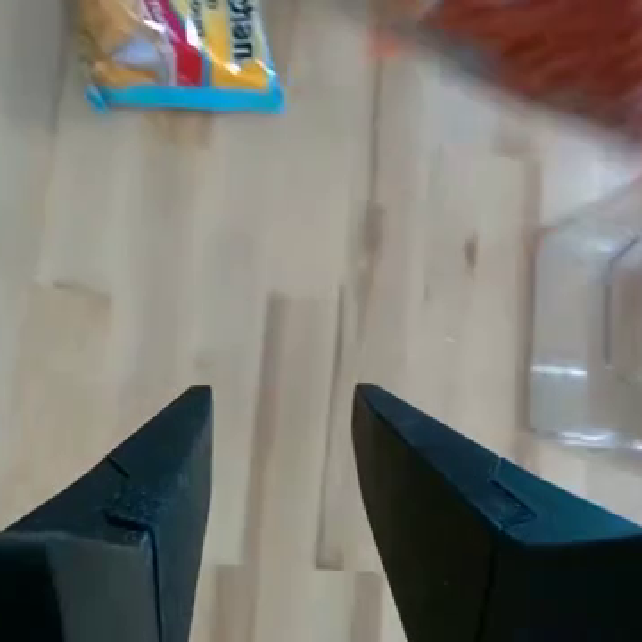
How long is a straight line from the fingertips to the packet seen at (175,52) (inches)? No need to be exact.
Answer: 10 inches
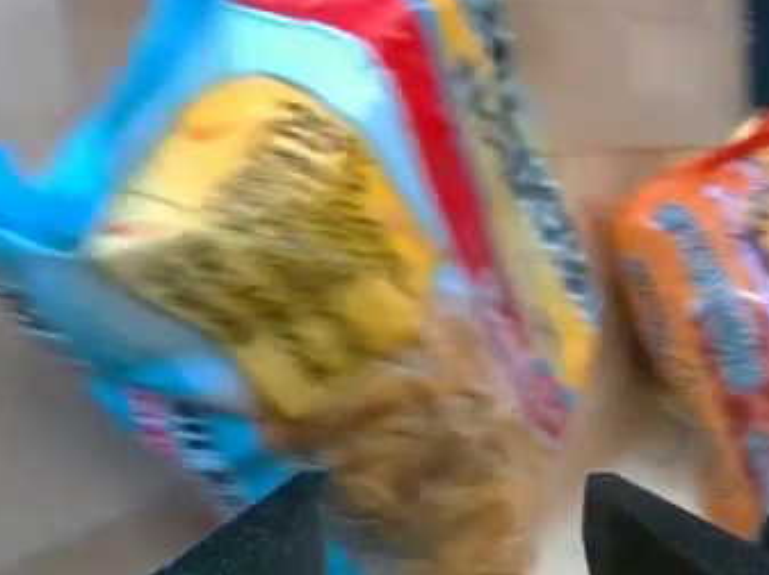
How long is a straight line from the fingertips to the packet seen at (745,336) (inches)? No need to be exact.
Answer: 7 inches
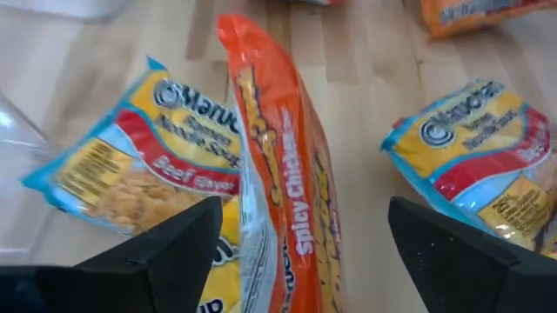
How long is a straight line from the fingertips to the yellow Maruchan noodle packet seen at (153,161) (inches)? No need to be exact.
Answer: 5 inches
